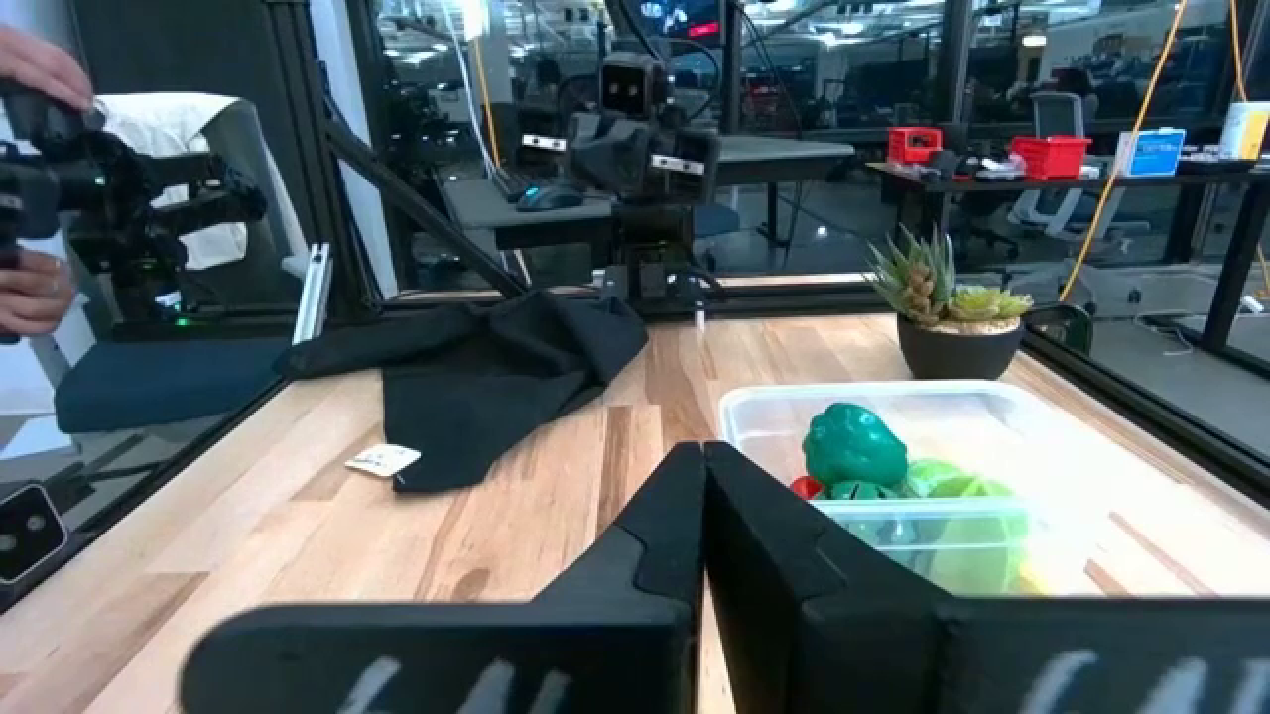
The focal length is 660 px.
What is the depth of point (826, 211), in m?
3.48
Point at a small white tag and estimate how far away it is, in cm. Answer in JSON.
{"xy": [385, 457], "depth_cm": 48.2}
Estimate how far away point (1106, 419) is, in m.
0.51
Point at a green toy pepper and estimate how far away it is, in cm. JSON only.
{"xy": [854, 449], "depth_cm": 33.7}
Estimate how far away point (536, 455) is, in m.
0.48
